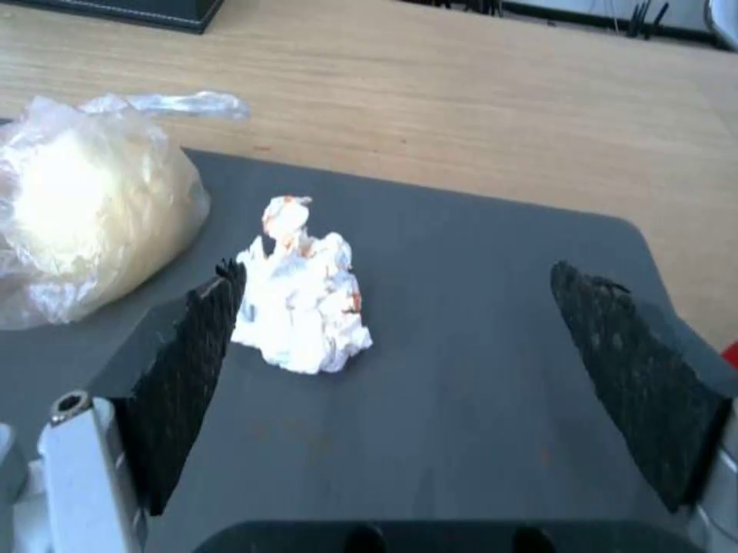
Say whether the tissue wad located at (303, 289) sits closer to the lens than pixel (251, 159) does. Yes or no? Yes
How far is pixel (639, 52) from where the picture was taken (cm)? 43.9 centimetres
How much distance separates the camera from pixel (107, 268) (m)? 0.174 metres
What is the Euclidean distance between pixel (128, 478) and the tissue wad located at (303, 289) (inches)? 4.5 inches
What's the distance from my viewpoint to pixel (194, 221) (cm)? 21.1 centimetres
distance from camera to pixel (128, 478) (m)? 0.069 metres
